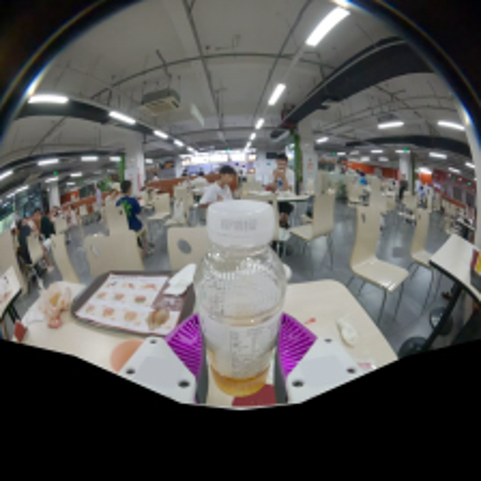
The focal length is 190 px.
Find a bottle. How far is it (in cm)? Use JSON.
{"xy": [239, 286], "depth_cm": 8.9}
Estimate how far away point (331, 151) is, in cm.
644.8
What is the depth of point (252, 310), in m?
0.09
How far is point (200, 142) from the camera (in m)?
7.13
